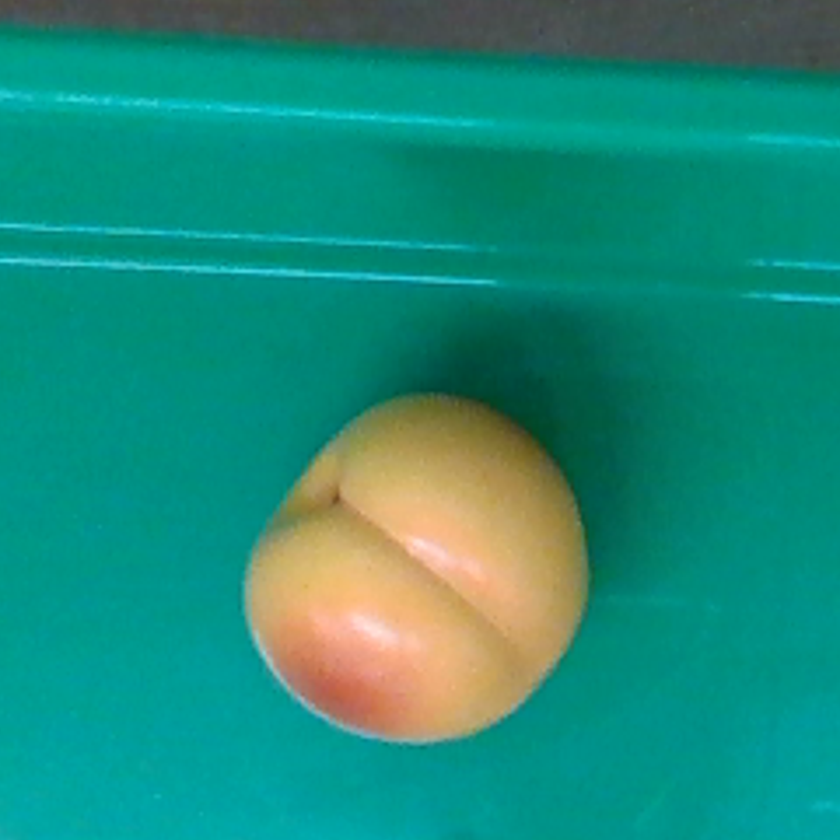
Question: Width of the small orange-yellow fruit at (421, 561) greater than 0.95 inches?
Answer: yes

